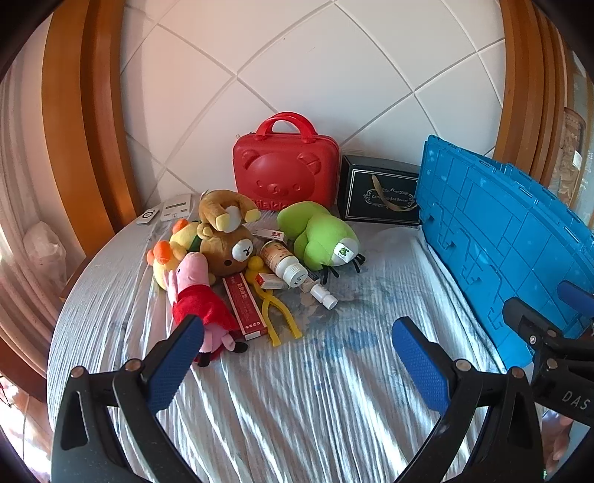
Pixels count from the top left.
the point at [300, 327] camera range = 0.386 metres
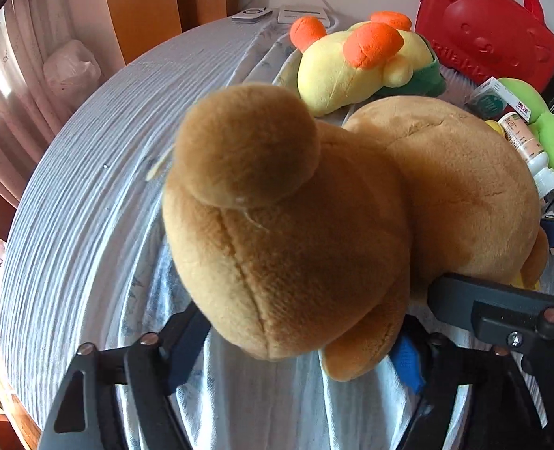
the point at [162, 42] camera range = 0.471 metres
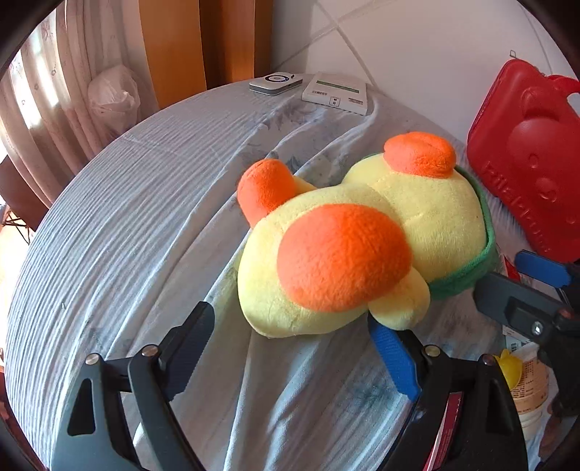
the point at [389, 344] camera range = 0.084 metres
